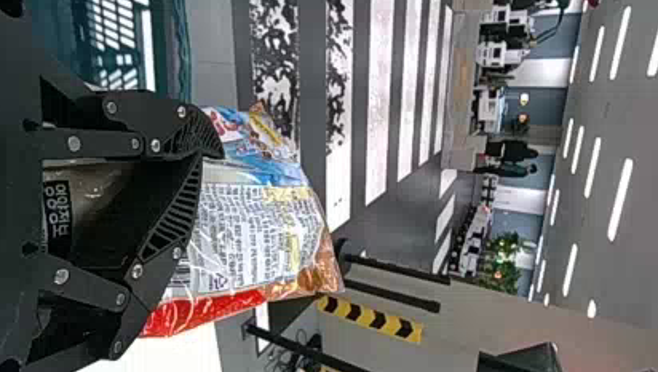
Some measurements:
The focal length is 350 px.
Estimate the camera's range to the spot at (596,131). (in m) Return JSON.
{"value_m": 7.05}

how far away is the spot at (531,208) from the camera in this shot
(in m) Return JSON.
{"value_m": 11.58}

Tell me whether the spot at (194,342) is closer to the camera than the spot at (570,262). Return JSON.
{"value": true}

From the spot at (454,214), how far is the spot at (570,262) (m)? Return JSON.
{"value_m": 2.61}

So how far away from us is the spot at (454,214) in this picture (m)? Return JSON.
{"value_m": 8.59}

Determine whether the spot at (639,307) is positioned at a distance of less than 8.8 metres from the camera. Return JSON.
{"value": true}

how far is the spot at (531,208) from the spot at (194,342) in real life
(in m) Return JSON.
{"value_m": 13.08}

